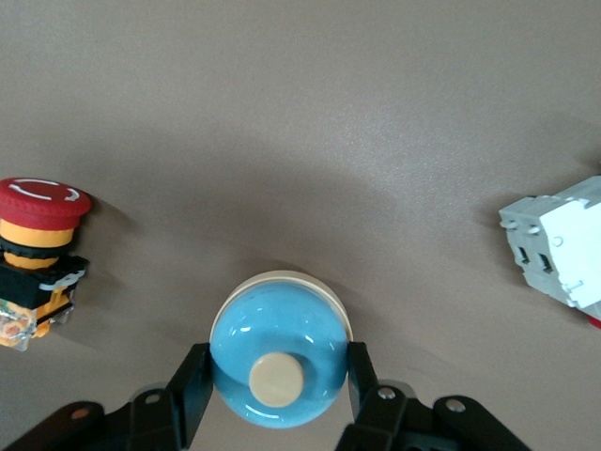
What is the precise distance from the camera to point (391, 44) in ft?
0.55

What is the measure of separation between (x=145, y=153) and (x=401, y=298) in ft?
0.49

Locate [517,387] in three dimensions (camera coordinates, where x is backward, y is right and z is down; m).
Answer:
(-0.186, 0.111, 0.083)

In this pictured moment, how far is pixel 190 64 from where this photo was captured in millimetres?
175

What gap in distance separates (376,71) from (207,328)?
0.505 ft

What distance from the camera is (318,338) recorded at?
13.3 centimetres

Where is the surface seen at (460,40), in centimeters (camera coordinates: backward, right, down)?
(-16.6, 7.3, -8.6)

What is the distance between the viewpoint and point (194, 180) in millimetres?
182

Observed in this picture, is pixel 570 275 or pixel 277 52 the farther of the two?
pixel 277 52

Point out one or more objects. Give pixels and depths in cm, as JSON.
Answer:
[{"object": "blue bell", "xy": [279, 349], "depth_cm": 13.0}]

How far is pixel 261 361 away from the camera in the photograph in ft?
0.41

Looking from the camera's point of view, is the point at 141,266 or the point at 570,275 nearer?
the point at 570,275

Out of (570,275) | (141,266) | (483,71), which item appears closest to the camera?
(570,275)

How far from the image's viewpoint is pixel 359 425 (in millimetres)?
94

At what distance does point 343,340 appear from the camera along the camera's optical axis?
141mm

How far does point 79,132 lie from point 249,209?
3.73 inches

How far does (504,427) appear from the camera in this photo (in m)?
0.10

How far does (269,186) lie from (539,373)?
0.17 m
